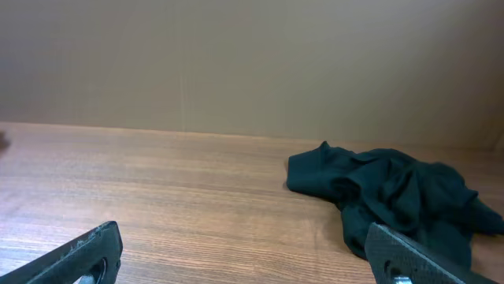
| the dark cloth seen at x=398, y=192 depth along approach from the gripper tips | 22 cm |
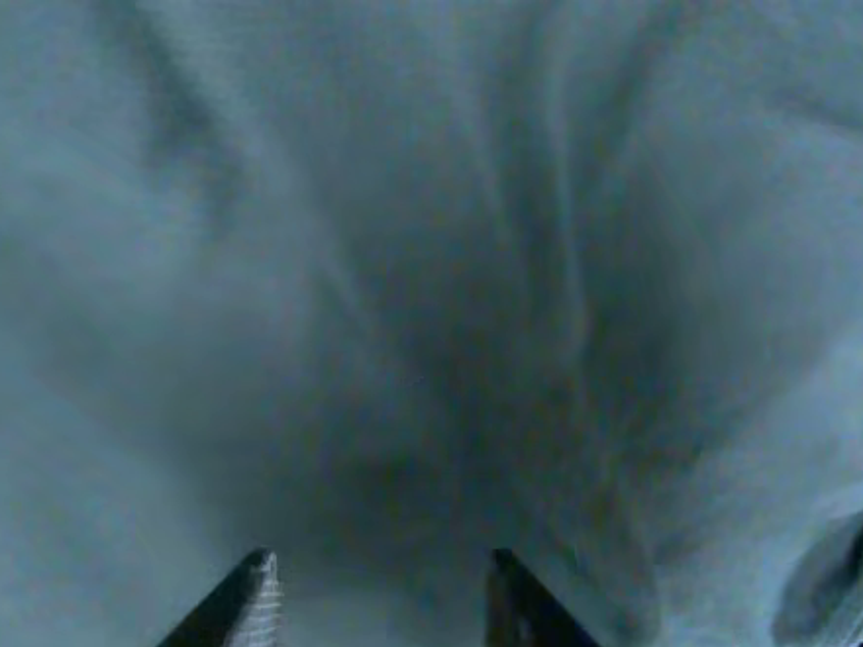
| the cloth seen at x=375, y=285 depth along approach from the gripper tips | 6 cm |
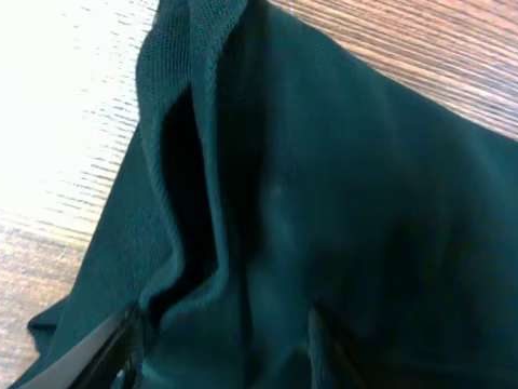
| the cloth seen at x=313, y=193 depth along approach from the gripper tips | 5 cm |
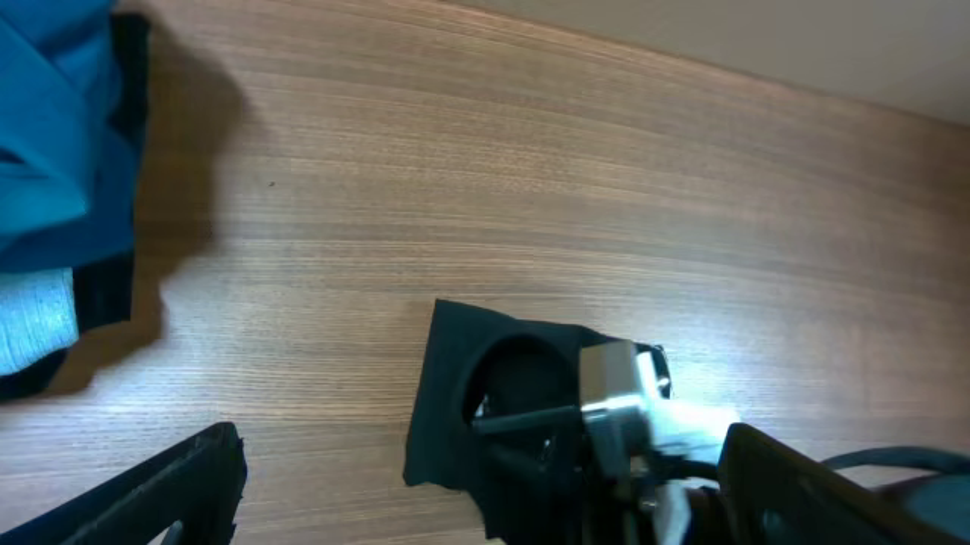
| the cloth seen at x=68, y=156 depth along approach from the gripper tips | 16 cm |
